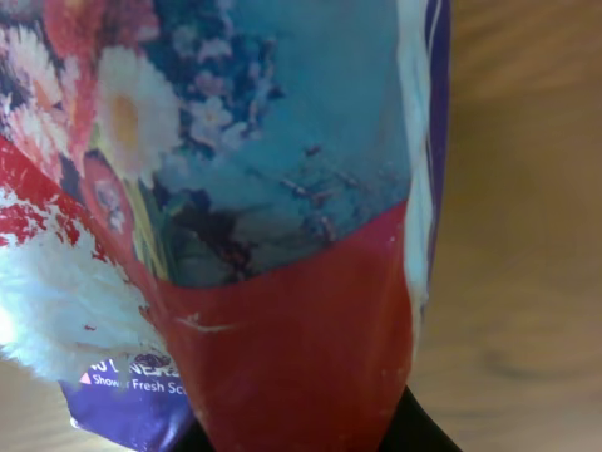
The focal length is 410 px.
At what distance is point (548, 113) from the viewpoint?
0.967ft

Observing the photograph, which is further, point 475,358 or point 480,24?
point 475,358

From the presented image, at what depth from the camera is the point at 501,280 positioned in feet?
0.98

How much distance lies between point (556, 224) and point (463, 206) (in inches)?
3.14

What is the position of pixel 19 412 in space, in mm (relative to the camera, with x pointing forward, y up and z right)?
(237, -110, -167)

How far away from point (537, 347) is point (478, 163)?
0.15 m

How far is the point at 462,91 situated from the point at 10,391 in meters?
0.34

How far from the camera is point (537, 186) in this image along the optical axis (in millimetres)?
298

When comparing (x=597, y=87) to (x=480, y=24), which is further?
(x=597, y=87)

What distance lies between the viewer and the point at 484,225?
29.2 cm

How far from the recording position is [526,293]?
12.00 inches

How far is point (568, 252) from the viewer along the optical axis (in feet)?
1.02

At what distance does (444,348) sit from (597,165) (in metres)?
0.18

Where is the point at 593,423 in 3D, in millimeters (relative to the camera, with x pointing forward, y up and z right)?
(330, -159, 237)

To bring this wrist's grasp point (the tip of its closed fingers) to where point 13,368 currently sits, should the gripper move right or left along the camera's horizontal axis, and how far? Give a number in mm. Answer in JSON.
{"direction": "left", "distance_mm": 167}

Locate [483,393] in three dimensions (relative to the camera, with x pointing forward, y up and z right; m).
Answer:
(0.305, -0.125, 0.136)

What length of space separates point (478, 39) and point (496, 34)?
0.01m

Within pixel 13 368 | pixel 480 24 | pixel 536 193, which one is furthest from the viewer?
pixel 536 193

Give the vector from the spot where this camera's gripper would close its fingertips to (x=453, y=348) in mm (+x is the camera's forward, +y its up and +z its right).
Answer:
(201, -54, 112)

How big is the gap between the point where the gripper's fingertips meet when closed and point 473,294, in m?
0.24

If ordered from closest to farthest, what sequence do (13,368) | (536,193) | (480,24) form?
(13,368) < (480,24) < (536,193)

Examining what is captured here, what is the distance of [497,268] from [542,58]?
153 mm

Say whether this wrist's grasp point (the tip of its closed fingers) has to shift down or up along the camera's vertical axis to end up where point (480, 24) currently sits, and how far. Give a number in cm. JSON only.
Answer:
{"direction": "up", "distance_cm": 17.2}

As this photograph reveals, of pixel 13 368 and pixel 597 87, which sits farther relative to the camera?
pixel 597 87

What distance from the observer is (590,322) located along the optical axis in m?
0.32

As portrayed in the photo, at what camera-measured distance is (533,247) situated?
30.3 centimetres

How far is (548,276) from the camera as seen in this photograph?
1.010ft
